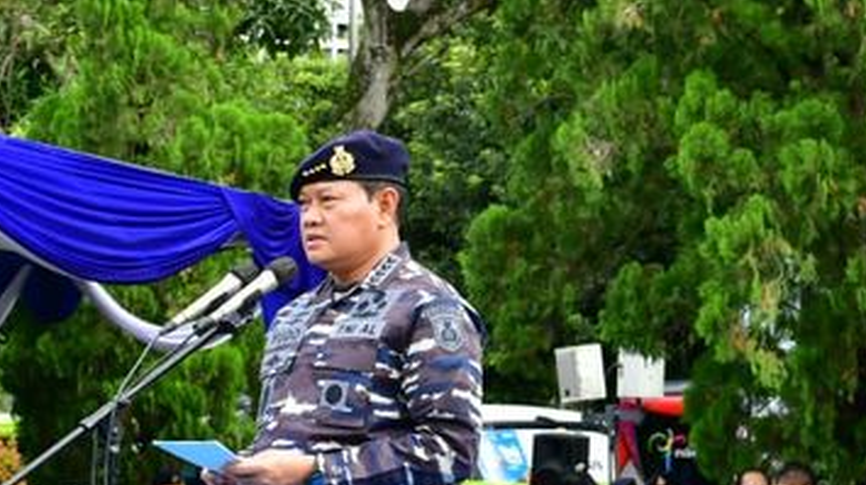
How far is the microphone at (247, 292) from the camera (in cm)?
541.4
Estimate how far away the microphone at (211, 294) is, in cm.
558.6
